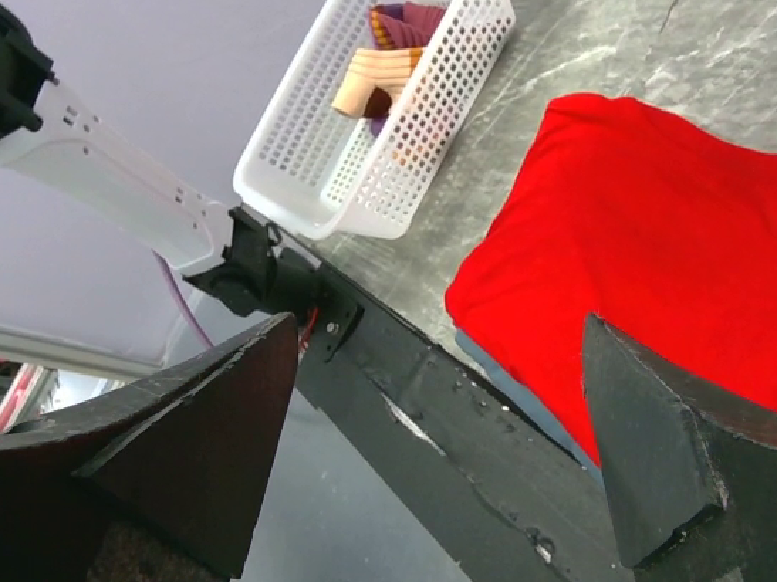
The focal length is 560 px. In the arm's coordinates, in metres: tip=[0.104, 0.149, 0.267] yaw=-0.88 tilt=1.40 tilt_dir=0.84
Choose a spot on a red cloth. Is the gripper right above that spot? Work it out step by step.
Red cloth: pixel (747, 264)
Going straight down, the gripper lands at: (735, 445)
Gap right in the picture ~ 0.038 m
Gap up in the picture ~ 0.092 m
Picture right, in the arm's axes = (cos(yaw), sin(yaw)) = (cos(-0.88), sin(-0.88)) = (0.637, -0.771)
Picture up, in the arm's axes = (-sin(yaw), cos(yaw)) = (0.771, 0.637)
Move = gap right * picture right + gap up * picture up = 0.038 * (0.637, -0.771) + 0.092 * (0.771, 0.637) = (0.095, 0.029) m
Target = tip + move = (0.104, 0.149) + (0.095, 0.029) = (0.199, 0.178) m
Length of the move = sqrt(0.095**2 + 0.029**2) = 0.099 m
Lined up (within 0.02 m)? 0.099 >= 0.02, so no
